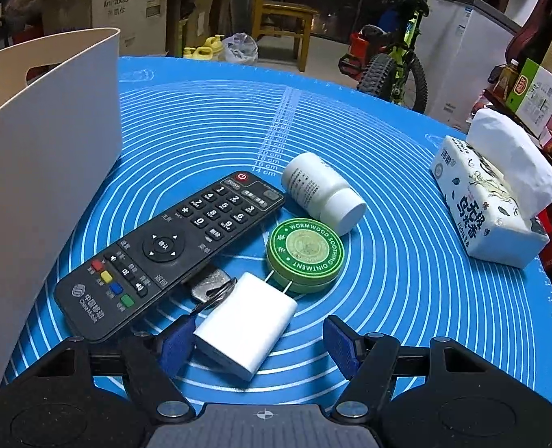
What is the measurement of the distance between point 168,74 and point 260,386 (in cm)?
44.0

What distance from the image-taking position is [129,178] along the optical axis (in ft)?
0.778

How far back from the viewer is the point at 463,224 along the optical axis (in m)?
0.247

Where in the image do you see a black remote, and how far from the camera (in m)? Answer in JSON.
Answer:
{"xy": [169, 250], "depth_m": 0.167}

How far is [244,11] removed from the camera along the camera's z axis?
185.1cm

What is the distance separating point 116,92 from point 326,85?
350mm

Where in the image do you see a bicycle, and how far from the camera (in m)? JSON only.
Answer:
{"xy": [392, 59], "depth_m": 0.597}

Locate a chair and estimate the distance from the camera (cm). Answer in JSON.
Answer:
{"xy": [285, 8], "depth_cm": 152.9}

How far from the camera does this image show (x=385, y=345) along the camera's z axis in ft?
0.278

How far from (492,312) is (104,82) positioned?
351mm

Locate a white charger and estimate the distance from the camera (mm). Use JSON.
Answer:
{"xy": [246, 327], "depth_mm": 142}

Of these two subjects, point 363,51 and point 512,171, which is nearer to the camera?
point 512,171

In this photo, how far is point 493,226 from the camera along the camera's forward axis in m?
0.207

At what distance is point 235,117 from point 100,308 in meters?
0.262

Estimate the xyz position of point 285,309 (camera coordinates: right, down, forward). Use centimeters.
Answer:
(0.5, 4.5, 15.4)

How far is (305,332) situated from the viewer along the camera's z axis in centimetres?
17.0

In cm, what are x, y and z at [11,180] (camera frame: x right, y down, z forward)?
(-12.7, -2.5, 10.4)

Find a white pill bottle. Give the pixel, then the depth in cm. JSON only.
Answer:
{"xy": [321, 195], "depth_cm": 20.9}

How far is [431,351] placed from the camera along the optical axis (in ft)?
0.251

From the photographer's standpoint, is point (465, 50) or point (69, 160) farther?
point (465, 50)

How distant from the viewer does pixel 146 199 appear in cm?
22.3

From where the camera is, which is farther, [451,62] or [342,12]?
[342,12]

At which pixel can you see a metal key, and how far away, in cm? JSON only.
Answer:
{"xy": [216, 290], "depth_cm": 17.1}
